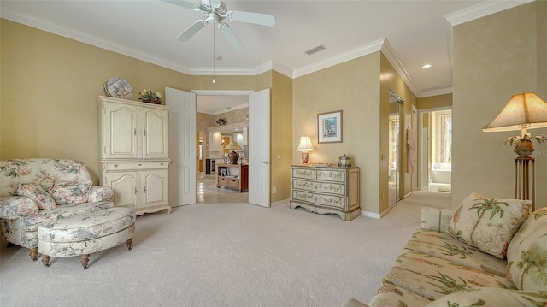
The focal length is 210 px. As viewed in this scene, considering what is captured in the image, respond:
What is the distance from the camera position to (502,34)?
2443 millimetres

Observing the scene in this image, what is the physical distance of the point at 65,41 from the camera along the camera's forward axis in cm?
314

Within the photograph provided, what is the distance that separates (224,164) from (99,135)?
3.64 m

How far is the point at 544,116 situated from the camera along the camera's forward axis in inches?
59.8

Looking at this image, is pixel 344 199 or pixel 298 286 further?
pixel 344 199

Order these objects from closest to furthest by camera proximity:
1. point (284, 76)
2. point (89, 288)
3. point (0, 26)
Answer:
point (89, 288) → point (0, 26) → point (284, 76)

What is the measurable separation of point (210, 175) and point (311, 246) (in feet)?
27.8

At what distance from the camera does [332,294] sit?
5.29 ft

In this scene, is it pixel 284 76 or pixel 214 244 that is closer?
pixel 214 244

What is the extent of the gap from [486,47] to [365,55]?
154cm

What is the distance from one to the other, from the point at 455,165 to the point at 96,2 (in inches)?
193

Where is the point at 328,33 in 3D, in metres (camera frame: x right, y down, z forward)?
(0.85, -1.84, 3.27)

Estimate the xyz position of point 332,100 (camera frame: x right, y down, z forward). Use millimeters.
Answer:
(1137, -1030, 4137)

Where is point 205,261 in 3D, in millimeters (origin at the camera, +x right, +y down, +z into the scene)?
(-671, 1063, 2102)

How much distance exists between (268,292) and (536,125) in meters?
2.46

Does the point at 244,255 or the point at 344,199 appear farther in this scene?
the point at 344,199

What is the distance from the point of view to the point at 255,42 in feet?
11.6

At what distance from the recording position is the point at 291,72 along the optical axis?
472 centimetres

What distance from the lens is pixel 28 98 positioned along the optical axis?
2854 mm

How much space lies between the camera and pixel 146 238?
106 inches

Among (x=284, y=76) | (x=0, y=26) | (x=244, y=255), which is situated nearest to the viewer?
(x=244, y=255)

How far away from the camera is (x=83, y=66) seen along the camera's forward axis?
329cm

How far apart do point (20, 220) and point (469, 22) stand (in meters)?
5.43
